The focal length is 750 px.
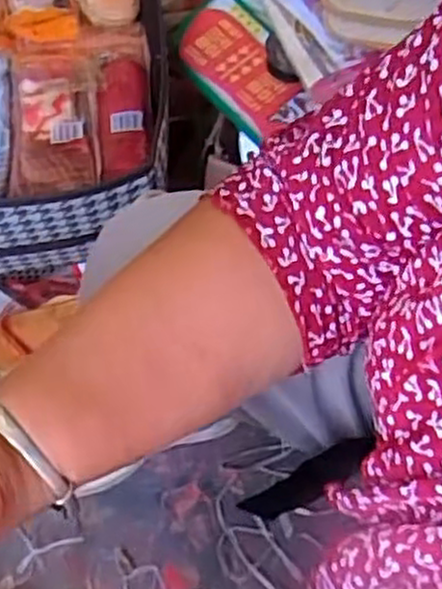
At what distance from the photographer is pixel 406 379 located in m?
0.32

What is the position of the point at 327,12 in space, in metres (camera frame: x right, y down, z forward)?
(0.093, -0.246, 0.650)

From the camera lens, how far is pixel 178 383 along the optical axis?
0.33 metres

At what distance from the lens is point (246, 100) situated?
717 mm

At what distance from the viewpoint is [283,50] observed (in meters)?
0.70

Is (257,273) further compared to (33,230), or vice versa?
(33,230)

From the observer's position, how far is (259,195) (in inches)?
14.46

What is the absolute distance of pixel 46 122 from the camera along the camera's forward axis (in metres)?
0.71

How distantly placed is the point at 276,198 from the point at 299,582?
560 mm

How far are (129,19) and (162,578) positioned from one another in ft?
1.93

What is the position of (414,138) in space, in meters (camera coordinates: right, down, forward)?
(0.074, -0.061, 0.299)

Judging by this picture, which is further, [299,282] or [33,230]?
[33,230]

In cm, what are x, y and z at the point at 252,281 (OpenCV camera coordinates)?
(1.4, -0.7, 35.2)

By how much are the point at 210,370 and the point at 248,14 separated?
518mm

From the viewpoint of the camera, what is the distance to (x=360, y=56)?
2.177 feet

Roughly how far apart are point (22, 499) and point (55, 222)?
41.7 centimetres

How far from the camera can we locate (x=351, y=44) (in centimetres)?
65.8

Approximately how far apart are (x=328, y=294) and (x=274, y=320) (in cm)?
3.3

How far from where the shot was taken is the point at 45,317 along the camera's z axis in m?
0.84

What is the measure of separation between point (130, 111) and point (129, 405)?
1.532 feet

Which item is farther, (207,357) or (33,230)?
(33,230)
